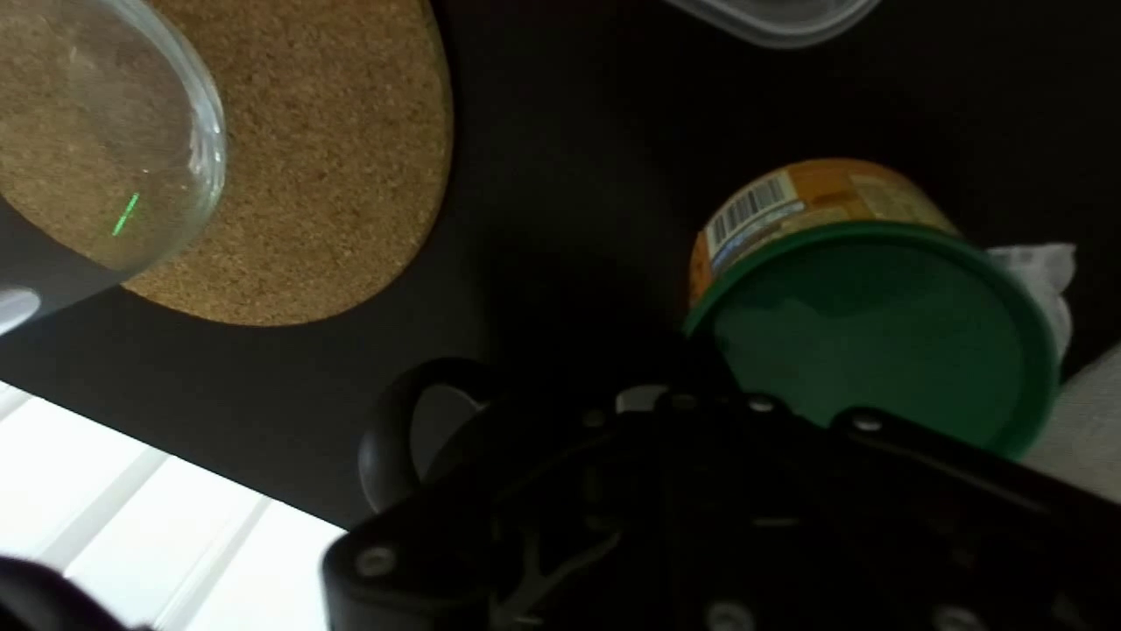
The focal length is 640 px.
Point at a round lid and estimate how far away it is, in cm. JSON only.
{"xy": [876, 325], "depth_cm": 16.2}
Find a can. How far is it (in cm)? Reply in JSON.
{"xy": [828, 194], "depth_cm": 17.2}
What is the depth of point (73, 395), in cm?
30.9
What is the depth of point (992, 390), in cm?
16.4
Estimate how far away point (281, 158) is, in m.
0.218
